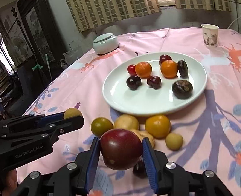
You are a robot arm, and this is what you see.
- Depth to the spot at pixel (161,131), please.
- 19.5 centimeters
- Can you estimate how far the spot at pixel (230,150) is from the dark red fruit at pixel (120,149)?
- 17.6 centimeters
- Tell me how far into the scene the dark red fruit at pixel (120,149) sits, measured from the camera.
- 10.3 centimeters
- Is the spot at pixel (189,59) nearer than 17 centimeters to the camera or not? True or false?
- false
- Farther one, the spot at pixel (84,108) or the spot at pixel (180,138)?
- the spot at pixel (84,108)
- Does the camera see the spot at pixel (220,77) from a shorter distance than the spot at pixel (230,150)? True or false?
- false
